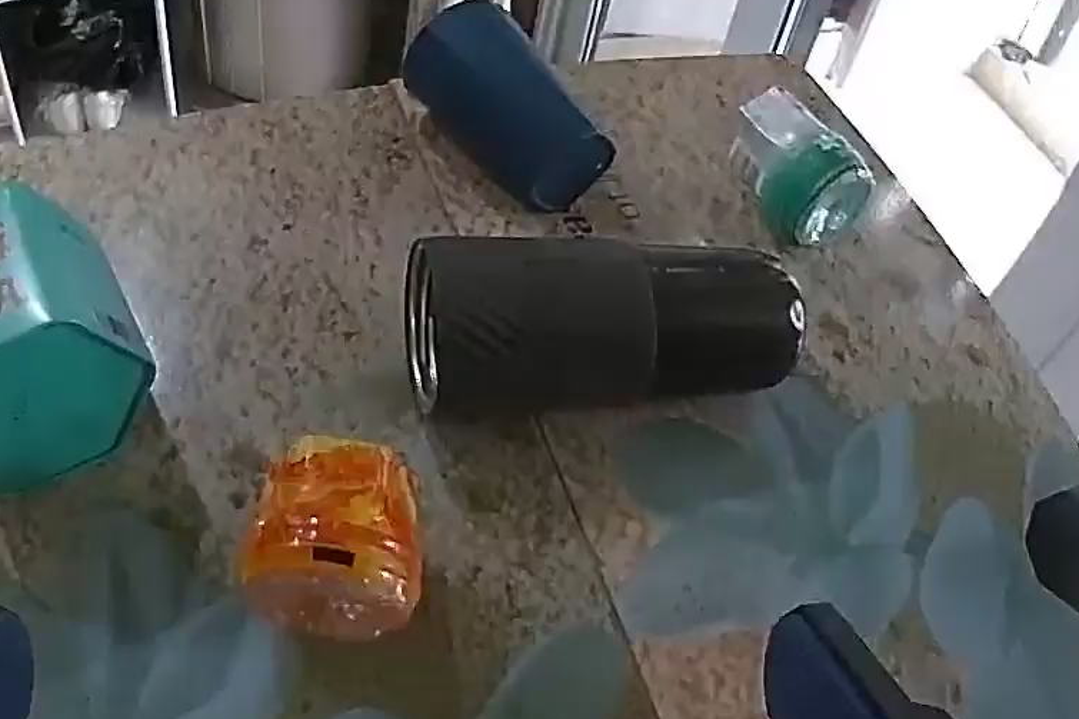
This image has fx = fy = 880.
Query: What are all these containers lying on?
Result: A speckled, stone-like surface
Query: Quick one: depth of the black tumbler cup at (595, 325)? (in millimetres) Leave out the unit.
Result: 309
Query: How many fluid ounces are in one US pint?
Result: One US pint contains 16 US fluid ounces.
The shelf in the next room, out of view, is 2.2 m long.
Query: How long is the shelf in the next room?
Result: 2.2 m
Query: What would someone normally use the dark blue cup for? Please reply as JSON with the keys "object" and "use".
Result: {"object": "dark blue cup", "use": "holding drinks"}
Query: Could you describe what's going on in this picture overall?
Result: Several containers are spread out on a speckled, stone-like surface, including a black tumbler, a dark blue cup, an orange container, a clear one with a green band and a teal container at the left edge. Pale blue-green leaf shapes cover the lower part of the surface, and bright light comes in at the upper right. Dark gripper parts poke in along the bottom and right edges.
